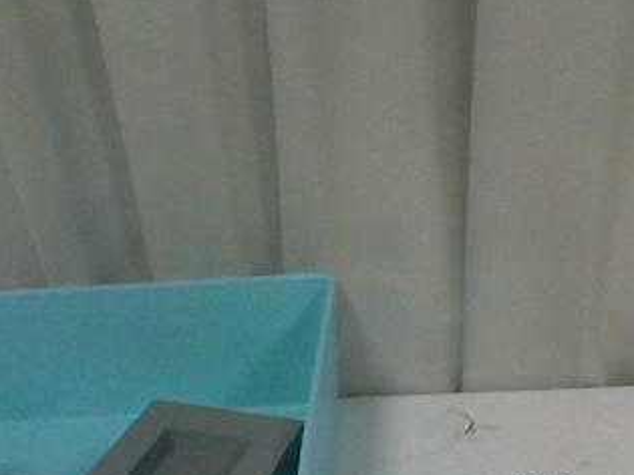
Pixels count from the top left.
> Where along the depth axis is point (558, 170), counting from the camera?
Roughly 45.7 cm from the viewpoint.
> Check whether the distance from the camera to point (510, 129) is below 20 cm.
Nope.
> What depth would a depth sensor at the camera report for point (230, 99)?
It's roughly 46.7 cm from the lens.
